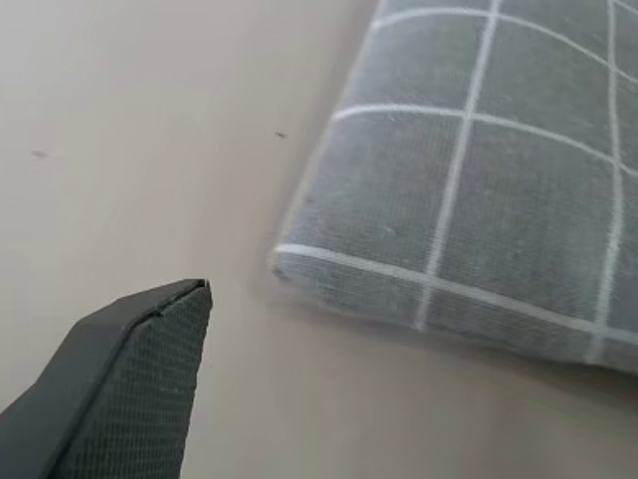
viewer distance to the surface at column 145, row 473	7.6 centimetres
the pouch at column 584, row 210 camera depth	13.2 centimetres
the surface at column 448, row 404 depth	11.6 centimetres
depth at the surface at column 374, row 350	12.3 centimetres
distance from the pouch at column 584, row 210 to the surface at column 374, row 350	5.3 centimetres
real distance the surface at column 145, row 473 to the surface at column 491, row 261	7.5 centimetres
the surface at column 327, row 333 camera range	12.5 centimetres
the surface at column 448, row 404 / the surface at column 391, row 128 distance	6.1 centimetres
